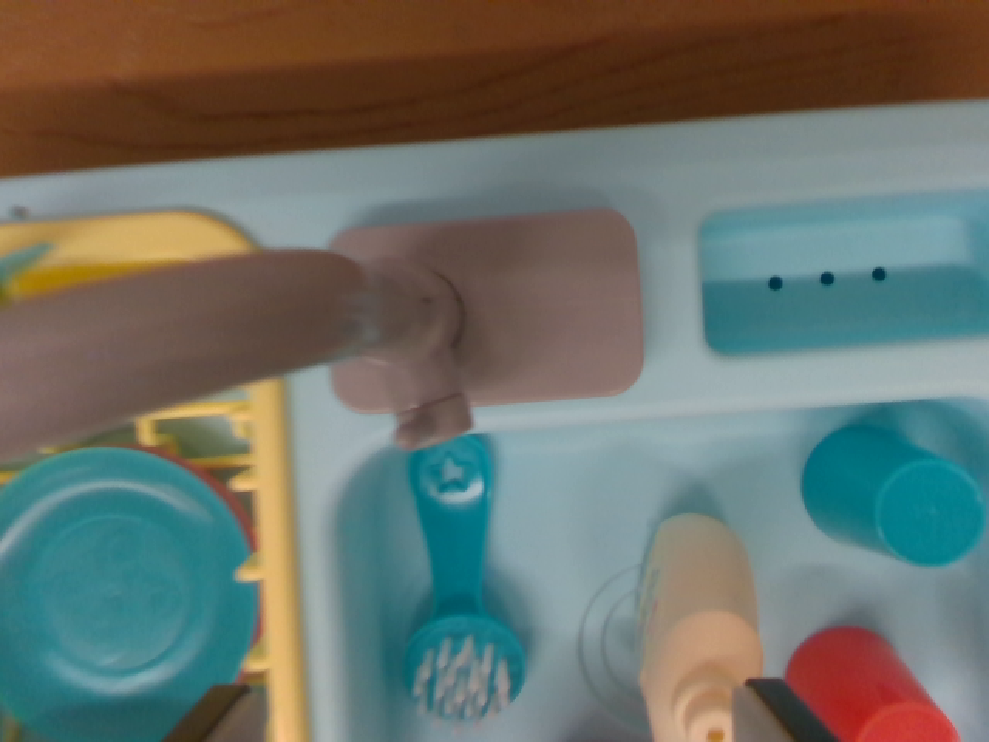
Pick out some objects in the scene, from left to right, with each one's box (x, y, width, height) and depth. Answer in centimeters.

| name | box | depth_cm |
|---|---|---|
| teal plate | [0, 448, 258, 294] | 31.2 |
| yellow dish rack | [0, 212, 309, 530] | 26.1 |
| light blue toy sink | [0, 104, 989, 638] | 29.8 |
| brown toy faucet | [0, 250, 471, 209] | 10.4 |
| teal scrub brush | [405, 436, 120, 286] | 30.1 |
| beige bottle | [638, 515, 125, 227] | 24.6 |
| red cup | [785, 628, 175, 114] | 28.6 |
| teal cup | [802, 425, 182, 142] | 27.2 |

